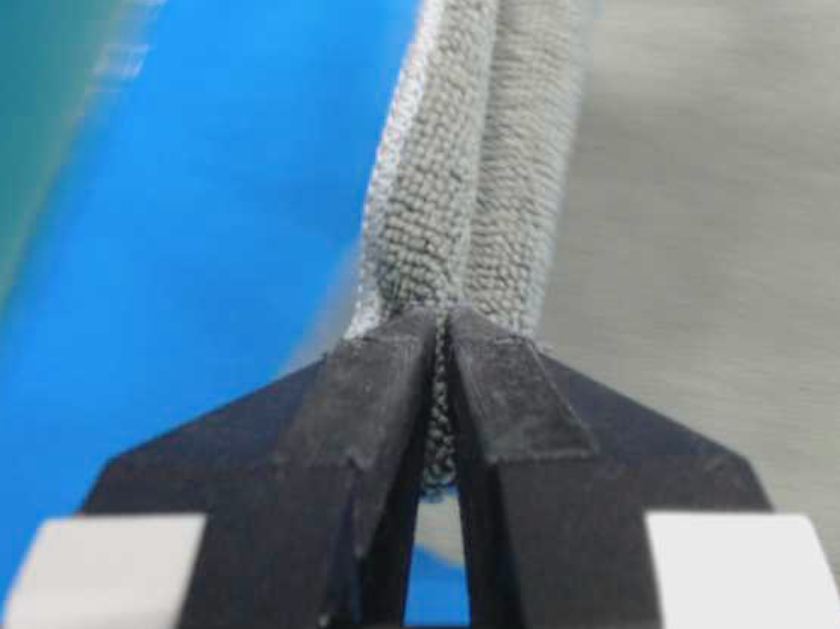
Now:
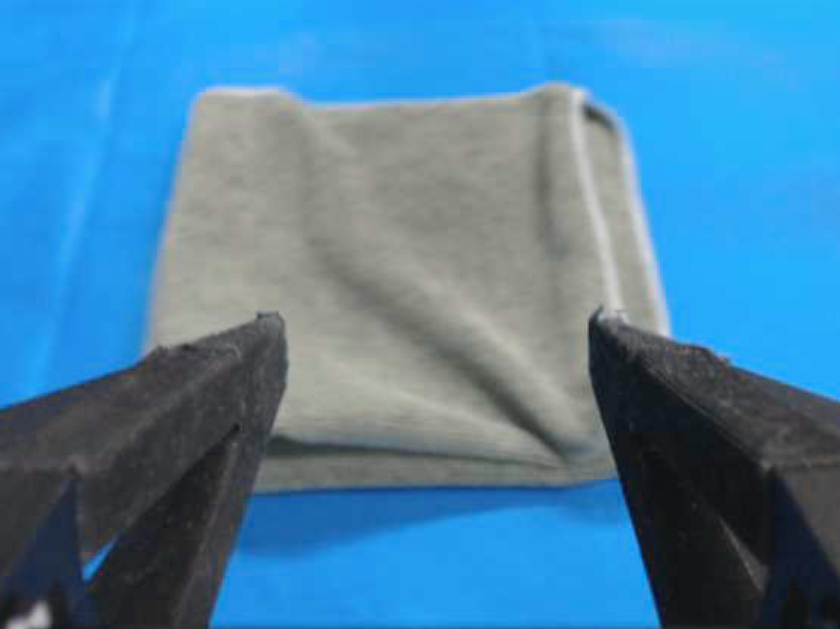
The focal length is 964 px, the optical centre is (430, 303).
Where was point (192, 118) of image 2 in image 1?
out of view
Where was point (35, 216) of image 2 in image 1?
[340, 24]
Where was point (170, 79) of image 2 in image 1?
out of view
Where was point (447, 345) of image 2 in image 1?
out of view
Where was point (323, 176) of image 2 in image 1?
[783, 9]
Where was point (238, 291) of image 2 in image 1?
[647, 209]
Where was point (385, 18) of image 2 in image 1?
out of view
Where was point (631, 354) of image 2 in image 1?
on the gripper
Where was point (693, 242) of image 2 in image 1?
out of view
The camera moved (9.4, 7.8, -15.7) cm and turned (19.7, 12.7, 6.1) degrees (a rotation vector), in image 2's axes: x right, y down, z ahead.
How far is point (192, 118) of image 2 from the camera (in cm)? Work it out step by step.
Same point in image 1: out of view, so can't triangulate
Estimated depth ~ 53.8 cm
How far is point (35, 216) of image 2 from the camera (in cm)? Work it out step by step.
Same point in image 1: (340, 24)
Lens distortion: small
With the camera's turn undone = (340, 24) rotated by (-19.7, -12.7, -6.1) degrees = (110, 381)
Shift in y = 381 - 216 = 165 px
Pixels from centre = 381 - 303 = 78 px
Depth = (focal length * move down - pixels from centre * move ahead) / shift = (964 * 7.8 - 78 * (-15.7)) / 165 = (7519.2 - (-1224.6)) / 165 = 8743.8 / 165 = 53.0 cm
